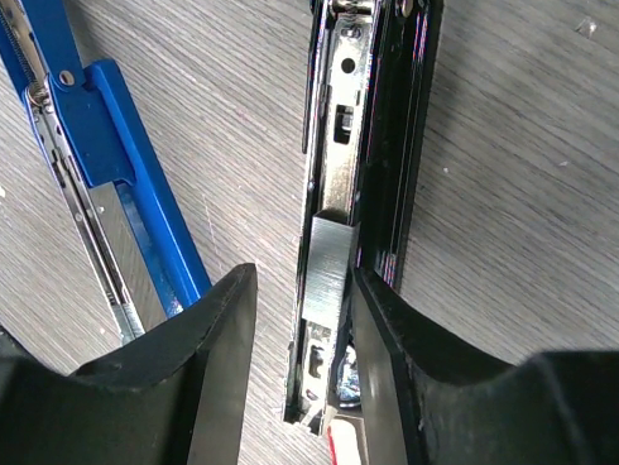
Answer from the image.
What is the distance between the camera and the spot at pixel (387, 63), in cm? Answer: 12.4 cm
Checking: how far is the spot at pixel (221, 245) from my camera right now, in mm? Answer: 206 mm
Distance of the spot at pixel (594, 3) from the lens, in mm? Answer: 120 mm
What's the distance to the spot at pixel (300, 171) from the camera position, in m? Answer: 0.176 m
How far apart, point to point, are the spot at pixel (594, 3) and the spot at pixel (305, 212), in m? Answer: 0.091 m
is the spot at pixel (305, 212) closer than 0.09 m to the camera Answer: no
